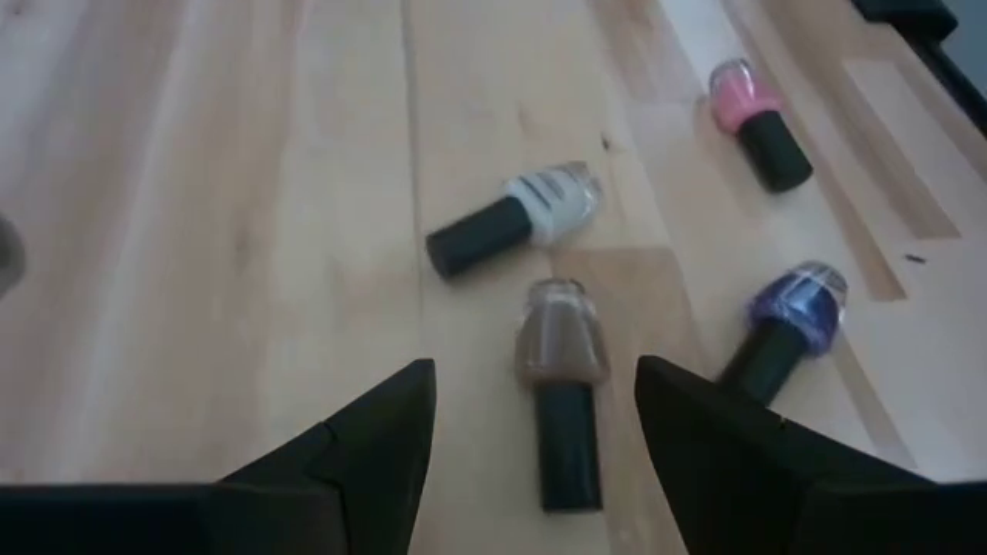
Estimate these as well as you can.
**If paper is unrolled rightward across the image from beyond both, which of the purple glitter bottle at (796, 307) or the brown nail polish bottle at (560, 355) vanishes under it first?**
The brown nail polish bottle

**Which would be the incorrect pick if the instruction was 'take the one on the left in this view', the brown nail polish bottle at (560, 355) or the purple glitter bottle at (796, 307)?**
The purple glitter bottle

